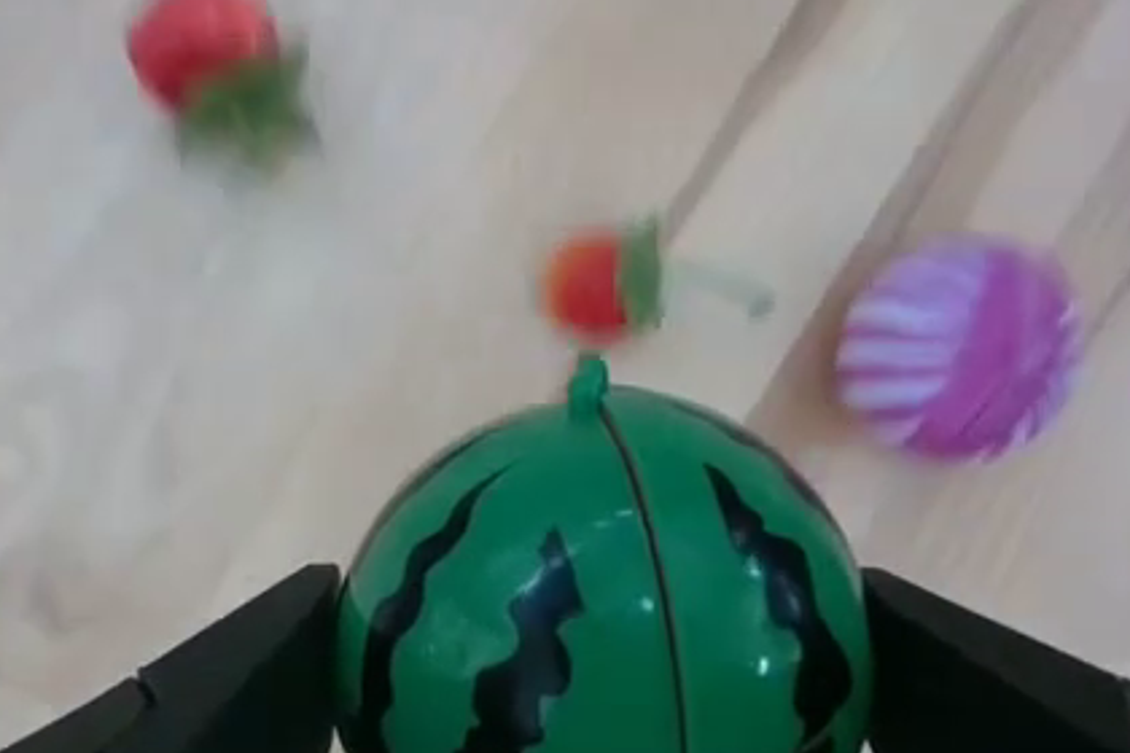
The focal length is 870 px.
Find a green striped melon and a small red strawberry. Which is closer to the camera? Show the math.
Green striped melon: pixel (606, 649), depth ≈ 8.2 cm
Small red strawberry: pixel (216, 68), depth ≈ 18.4 cm
Comparison: 8.2 < 18.4
Answer: green striped melon
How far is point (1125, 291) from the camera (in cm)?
23.8
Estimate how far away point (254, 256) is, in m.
0.21
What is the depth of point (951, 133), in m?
0.23
